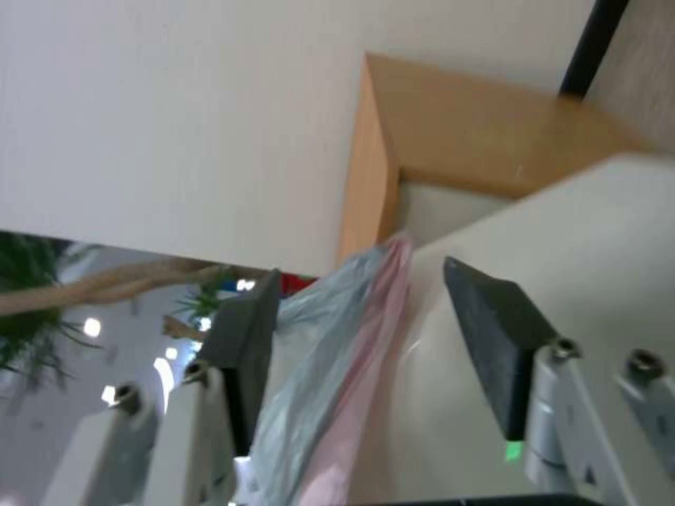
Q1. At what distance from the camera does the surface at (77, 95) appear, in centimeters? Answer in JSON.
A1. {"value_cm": 65.3}

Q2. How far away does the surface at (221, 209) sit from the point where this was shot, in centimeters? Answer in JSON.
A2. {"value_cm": 77.4}

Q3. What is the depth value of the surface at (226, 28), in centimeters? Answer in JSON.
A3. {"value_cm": 60.8}

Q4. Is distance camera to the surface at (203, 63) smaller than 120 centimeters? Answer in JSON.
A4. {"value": true}

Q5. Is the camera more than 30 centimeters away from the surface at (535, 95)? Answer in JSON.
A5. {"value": true}

